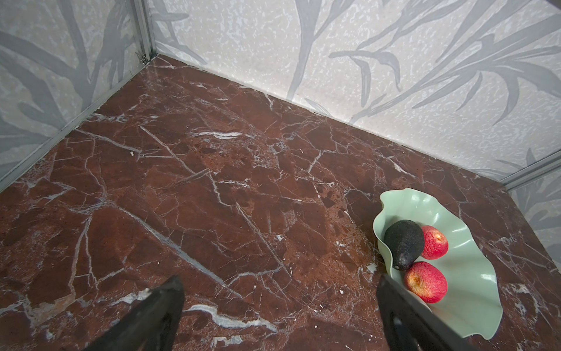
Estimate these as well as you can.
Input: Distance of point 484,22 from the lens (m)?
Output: Roughly 0.409m from the viewpoint.
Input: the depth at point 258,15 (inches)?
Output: I'd estimate 17.6in.
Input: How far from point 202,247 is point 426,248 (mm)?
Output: They're about 389mm apart.
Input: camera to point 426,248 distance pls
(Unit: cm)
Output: Depth: 35.9cm.
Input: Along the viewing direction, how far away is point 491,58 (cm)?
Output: 45.2cm, roughly.
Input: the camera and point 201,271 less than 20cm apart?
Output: No.
